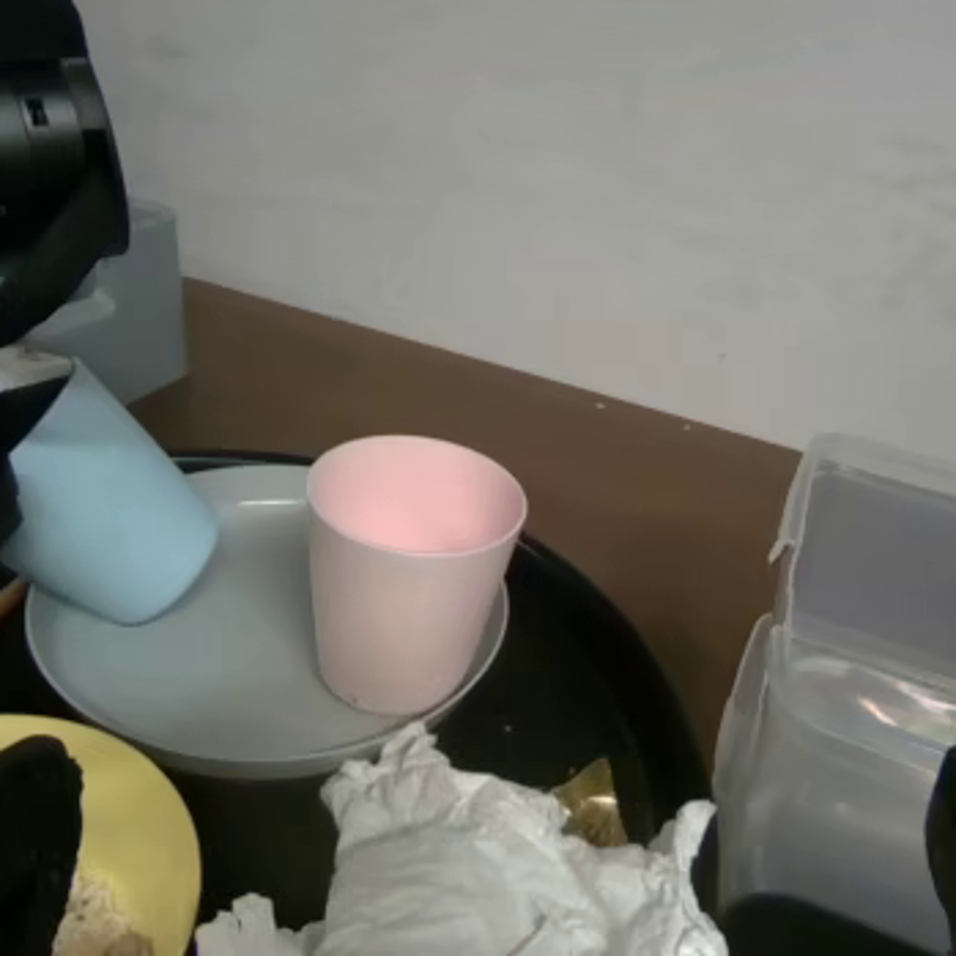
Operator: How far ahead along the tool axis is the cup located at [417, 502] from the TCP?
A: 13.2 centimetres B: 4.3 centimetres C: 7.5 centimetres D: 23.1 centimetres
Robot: D
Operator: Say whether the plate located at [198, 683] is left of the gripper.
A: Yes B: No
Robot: A
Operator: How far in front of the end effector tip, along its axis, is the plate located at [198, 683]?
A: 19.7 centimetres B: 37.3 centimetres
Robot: A
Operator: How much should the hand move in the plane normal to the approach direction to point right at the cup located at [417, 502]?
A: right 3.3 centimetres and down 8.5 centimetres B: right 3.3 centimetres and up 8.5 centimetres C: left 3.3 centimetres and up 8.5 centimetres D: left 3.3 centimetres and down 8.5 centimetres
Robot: D
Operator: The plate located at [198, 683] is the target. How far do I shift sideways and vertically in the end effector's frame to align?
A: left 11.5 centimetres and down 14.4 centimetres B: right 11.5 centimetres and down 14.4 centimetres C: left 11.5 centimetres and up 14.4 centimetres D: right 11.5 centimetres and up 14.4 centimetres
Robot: A
